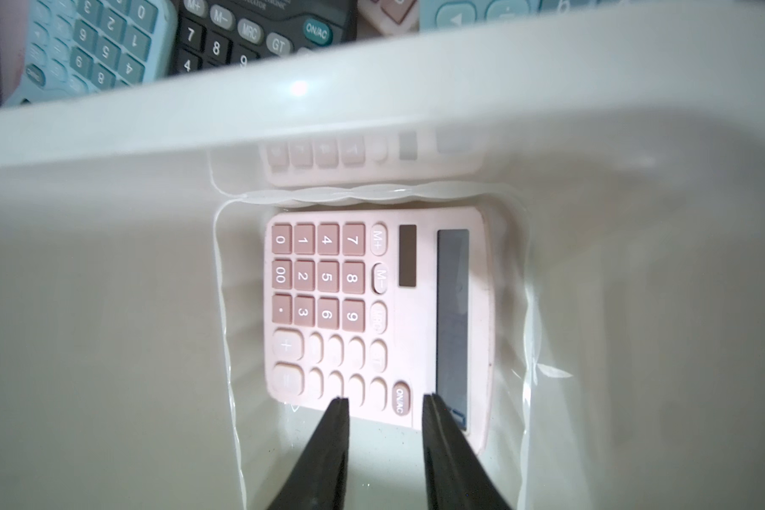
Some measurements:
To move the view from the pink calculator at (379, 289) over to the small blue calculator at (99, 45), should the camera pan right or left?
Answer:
left
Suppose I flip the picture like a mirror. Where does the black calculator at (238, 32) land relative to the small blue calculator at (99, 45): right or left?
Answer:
left
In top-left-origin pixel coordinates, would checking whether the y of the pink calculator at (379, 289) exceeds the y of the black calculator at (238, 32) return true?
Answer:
yes
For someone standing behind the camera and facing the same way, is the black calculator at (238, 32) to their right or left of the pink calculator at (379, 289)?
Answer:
left
